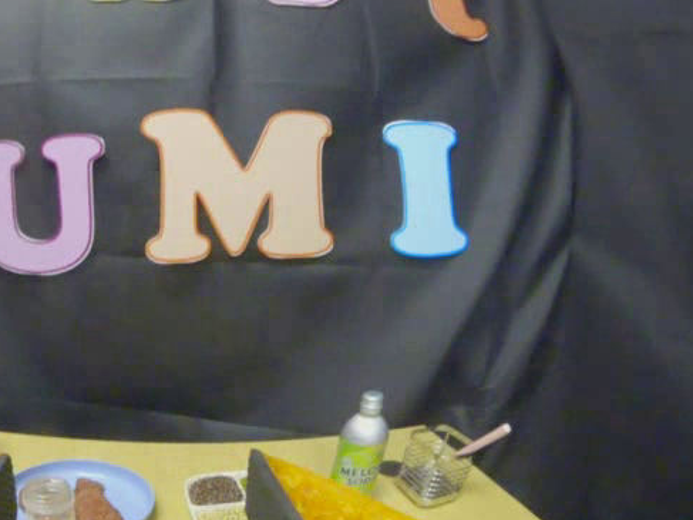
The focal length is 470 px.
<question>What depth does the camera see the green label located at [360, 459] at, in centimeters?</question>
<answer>Looks like 50.0 cm.</answer>
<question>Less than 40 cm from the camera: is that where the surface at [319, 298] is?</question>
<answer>No</answer>
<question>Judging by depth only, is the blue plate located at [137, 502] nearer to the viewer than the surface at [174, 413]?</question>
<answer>Yes</answer>
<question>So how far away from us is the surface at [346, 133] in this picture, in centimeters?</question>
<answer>Approximately 84.6 cm.</answer>
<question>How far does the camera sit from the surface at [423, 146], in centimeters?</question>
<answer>87.8 cm from the camera.</answer>
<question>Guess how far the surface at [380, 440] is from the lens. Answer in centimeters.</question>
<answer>Estimated at 50.5 cm.</answer>
